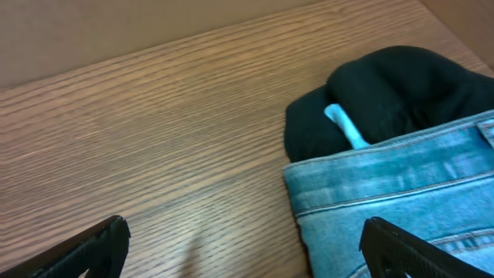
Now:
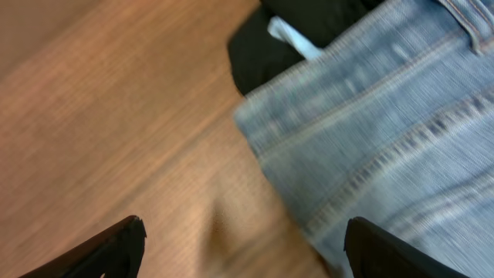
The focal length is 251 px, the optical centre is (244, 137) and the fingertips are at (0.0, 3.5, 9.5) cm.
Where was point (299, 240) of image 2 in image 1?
out of view
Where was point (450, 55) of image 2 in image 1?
[488, 186]
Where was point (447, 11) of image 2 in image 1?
[493, 151]
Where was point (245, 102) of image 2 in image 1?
[305, 160]
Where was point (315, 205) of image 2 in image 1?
[346, 273]
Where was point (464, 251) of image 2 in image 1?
out of view
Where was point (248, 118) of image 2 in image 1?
[305, 175]
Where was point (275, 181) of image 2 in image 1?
[316, 240]
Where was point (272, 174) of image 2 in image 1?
[313, 233]
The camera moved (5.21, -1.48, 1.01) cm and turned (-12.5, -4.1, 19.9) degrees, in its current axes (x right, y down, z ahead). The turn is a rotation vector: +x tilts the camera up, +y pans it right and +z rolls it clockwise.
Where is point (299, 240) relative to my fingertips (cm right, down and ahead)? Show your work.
Match in image 1: out of view, so can't triangulate
Depth by eye ≈ 17.2 cm
Right of the camera = (x - centre x) · depth / focal length = (299 - 244) · 17.2 / 251 = 3.8 cm
Down from the camera = (y - centre y) · depth / focal length = (240 - 137) · 17.2 / 251 = 7.1 cm
Offset = (right, down, depth) - fingertips = (3.8, 7.1, 17.2) - (0.0, 3.5, 9.5) = (3.8, 3.6, 7.7) cm
Would closing now pinch that exact spot? no
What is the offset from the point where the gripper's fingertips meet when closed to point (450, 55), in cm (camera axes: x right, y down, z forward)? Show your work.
Match in image 1: (488, 186)
Lens distortion: small
Corrected for the turn = (488, 186) rotated by (12.5, 4.1, -19.9) degrees = (523, 36)
Shift in x = 523 - 450 = 73 px
Pixels from centre = 523 - 244 = 279 px
Depth = (focal length · move right - pixels from centre · move ahead) / shift = (251 · 5.21 - 279 · 1.01) / 73 = (1307.71 - 281.79) / 73 = 1025.92 / 73 = 14.1 cm
Right of the camera ≈ 11.7 cm
Down from the camera ≈ -4.7 cm
Offset = (right, down, depth) - fingertips = (11.7, -4.7, 14.1) - (0.0, 3.5, 9.5) = (11.7, -8.2, 4.6) cm
Would closing now pinch that exact spot? no
